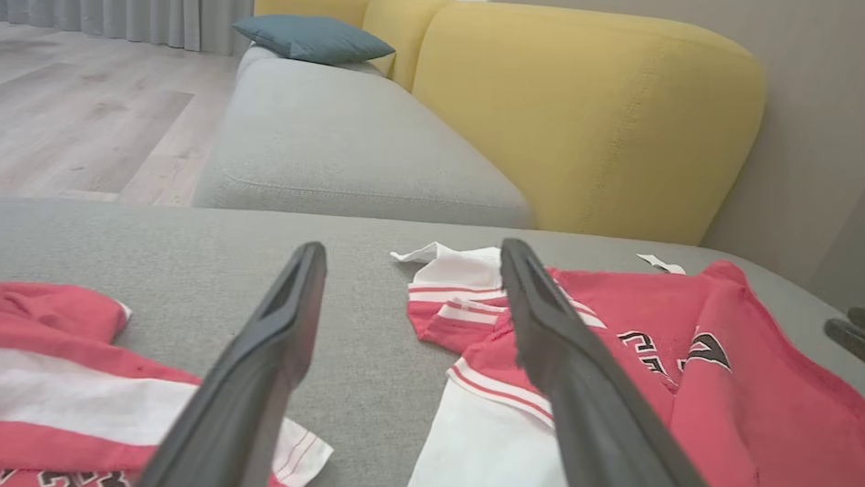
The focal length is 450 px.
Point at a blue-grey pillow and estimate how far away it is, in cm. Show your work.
Location: (322, 40)
Edges: (247, 36), (385, 43)
Apparent size = sqrt((385 - 247)^2 + (43 - 36)^2) = 138 px
Actual size: about 54.3 cm
Distance from the camera = focal length * actual size / apparent size = 450 * 54.3 / 138 = 177.1 cm
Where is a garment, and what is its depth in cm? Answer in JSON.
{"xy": [3, 416], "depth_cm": 18.4}
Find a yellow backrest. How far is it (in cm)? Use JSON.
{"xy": [605, 102], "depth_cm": 71.0}
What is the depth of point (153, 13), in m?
3.162
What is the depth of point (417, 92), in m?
1.610
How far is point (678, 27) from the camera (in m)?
0.703
